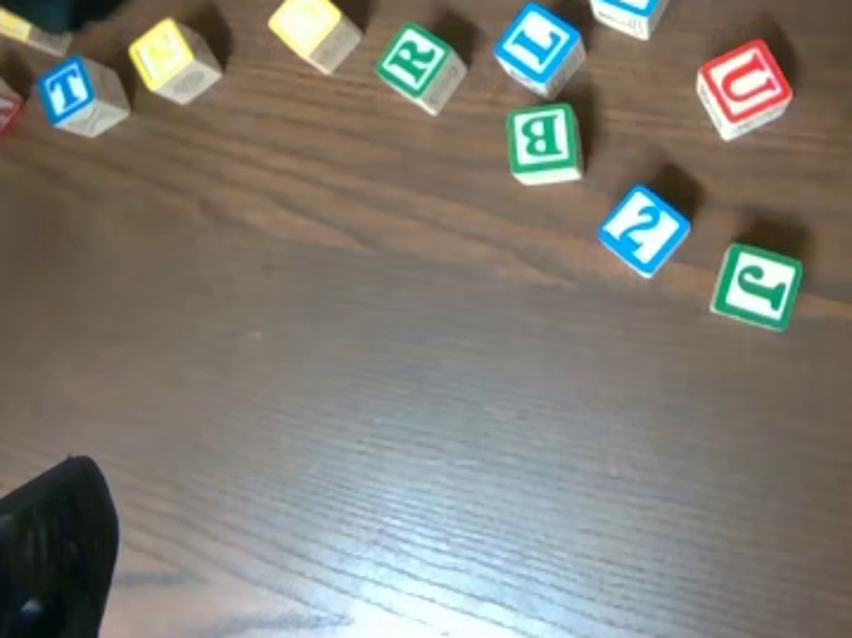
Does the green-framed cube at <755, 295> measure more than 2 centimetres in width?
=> yes
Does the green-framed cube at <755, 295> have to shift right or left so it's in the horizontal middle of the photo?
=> left
